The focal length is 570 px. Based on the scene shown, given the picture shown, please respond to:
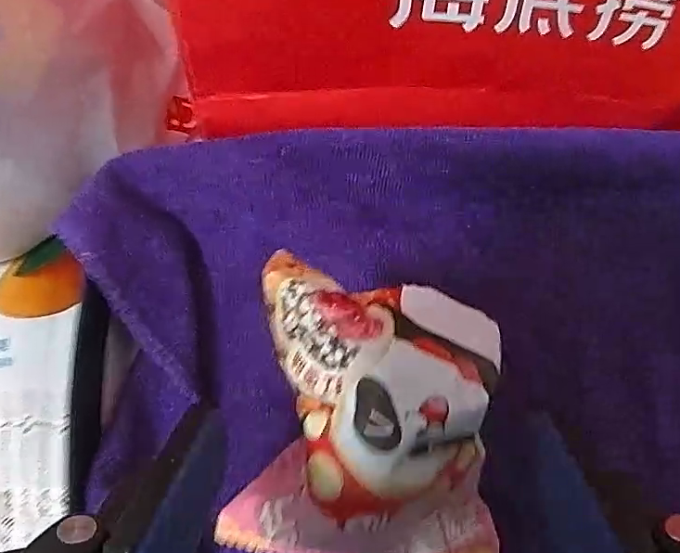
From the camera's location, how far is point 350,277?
7.52 inches

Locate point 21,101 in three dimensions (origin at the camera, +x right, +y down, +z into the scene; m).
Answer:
(-0.102, -0.055, 0.155)

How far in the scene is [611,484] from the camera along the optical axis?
81mm

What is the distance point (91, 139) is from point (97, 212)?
0.115 ft

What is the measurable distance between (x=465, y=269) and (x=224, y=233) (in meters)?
0.084

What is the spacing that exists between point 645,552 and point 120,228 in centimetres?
16.5

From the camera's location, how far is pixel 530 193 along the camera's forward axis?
0.204 metres

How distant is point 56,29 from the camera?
16.0 centimetres

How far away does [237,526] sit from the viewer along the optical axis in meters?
0.154

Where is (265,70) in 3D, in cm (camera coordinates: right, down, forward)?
(-2.5, -6.6, 17.4)

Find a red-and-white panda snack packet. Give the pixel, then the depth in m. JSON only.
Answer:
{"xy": [379, 423], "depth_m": 0.116}

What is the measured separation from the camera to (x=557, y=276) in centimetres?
19.9

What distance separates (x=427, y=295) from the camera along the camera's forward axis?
0.134m

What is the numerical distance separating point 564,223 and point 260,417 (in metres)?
0.134

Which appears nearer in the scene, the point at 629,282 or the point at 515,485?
the point at 515,485

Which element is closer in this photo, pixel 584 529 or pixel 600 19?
pixel 584 529

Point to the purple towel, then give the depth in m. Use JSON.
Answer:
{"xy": [576, 256], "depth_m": 0.203}

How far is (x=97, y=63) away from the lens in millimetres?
181

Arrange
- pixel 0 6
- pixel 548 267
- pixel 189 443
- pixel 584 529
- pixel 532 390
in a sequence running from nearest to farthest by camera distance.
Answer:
pixel 584 529 < pixel 189 443 < pixel 0 6 < pixel 532 390 < pixel 548 267
